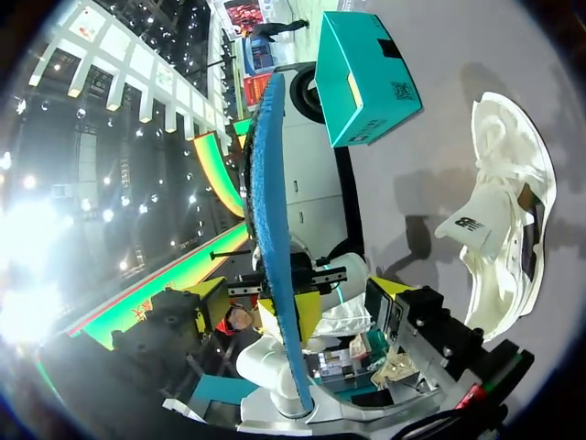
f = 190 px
- From this vantage point, how far off is point column 204, row 93 (feet)? Return JSON.
- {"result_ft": 18.5}
- depth from camera for the teal box located at column 366, row 73
In feet, please. Return JSON.
- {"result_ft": 0.9}
- How far away does point column 383, row 143 sit from the point where this was shot (feet)? Return JSON.
- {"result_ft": 1.7}
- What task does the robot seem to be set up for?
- Probably packing footwear into a box
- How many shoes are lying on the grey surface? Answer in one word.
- One
- closest to cam between point column 207, row 110 and point column 404, row 328? Return JSON.
- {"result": "point column 404, row 328"}
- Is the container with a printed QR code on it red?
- No, it is teal
